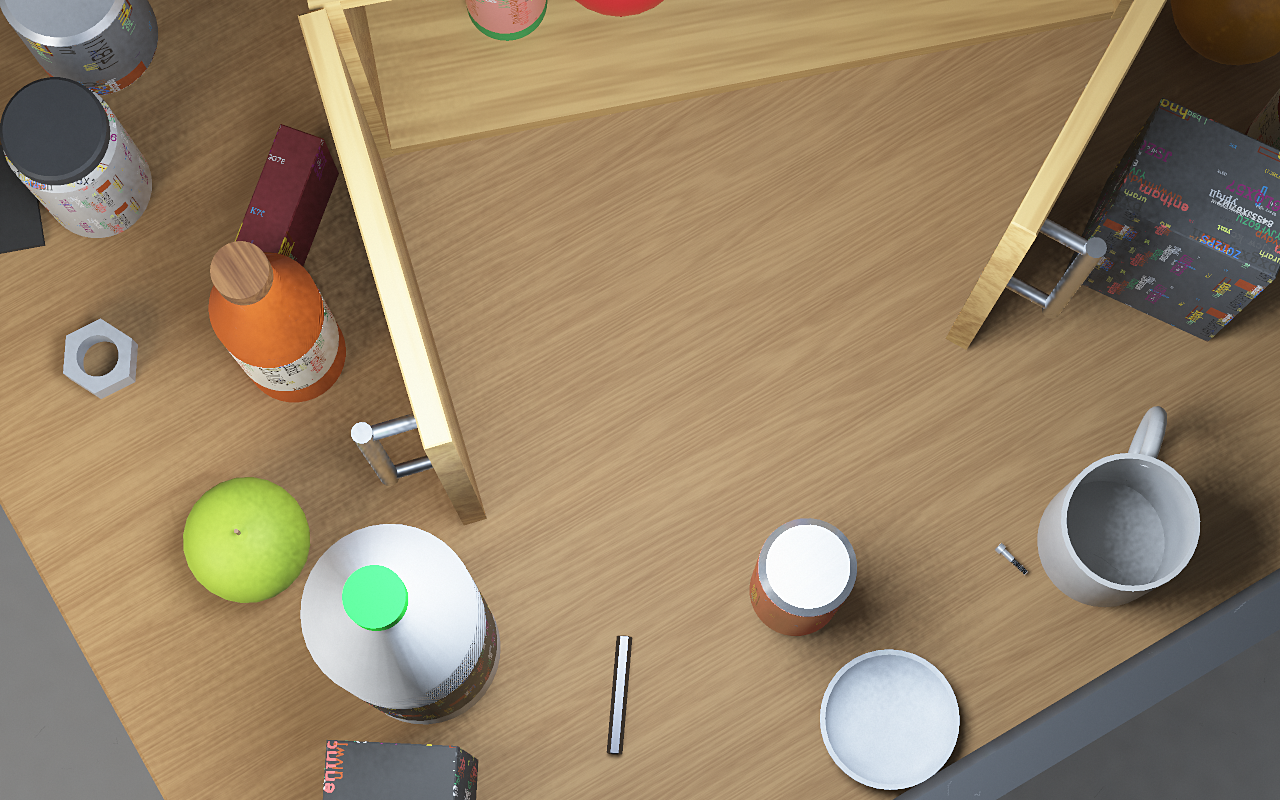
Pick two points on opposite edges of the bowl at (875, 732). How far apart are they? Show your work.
Physical span ≈ 7.9 cm
Endpoints: (841, 768), (938, 670)
Span in the image = √((938 - 841)² + (768 - 670)²) = 138 px
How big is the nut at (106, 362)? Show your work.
Physical span ≈ 4.8 cm
Endpoints: (66, 336), (134, 380)
Span in the image = √((134 - 66)² + (380 - 336)²) = 81 px
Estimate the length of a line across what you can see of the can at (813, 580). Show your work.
Physical span ≈ 5.2 cm
Endpoints: (757, 560), (848, 593)
Span in the image = √((848 - 757)² + (593 - 560)²) = 97 px
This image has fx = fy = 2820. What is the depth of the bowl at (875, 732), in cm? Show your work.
Distance from the camera = focal length · physical span / span in the image = 2820 · 7.9 / 138 = 161.4 cm
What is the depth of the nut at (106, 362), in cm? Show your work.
Distance from the camera = focal length · physical span / span in the image = 2820 · 4.8 / 81 = 167.1 cm
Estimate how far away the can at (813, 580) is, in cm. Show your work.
Distance from the camera = focal length · physical span / span in the image = 2820 · 5.2 / 97 = 151.2 cm
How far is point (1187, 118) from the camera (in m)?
1.495
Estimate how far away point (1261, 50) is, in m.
1.639
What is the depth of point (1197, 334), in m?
1.655
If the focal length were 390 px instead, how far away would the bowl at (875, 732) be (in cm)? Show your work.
Distance from the camera = focal length · physical span / span in the image = 390 · 7.9 / 138 = 22.3 cm
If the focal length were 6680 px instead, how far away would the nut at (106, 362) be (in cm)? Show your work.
Distance from the camera = focal length · physical span / span in the image = 6680 · 4.8 / 81 = 395.9 cm
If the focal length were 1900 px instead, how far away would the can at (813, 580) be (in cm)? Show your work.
Distance from the camera = focal length · physical span / span in the image = 1900 · 5.2 / 97 = 101.9 cm
